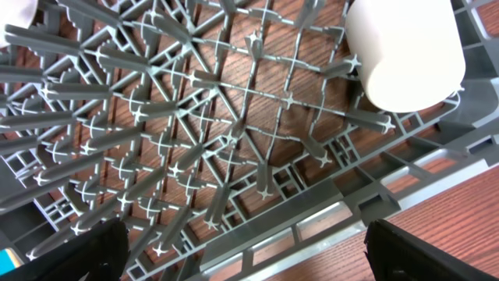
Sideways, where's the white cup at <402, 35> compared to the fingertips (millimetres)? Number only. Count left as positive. -99
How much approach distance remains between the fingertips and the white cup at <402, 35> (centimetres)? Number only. 10.2
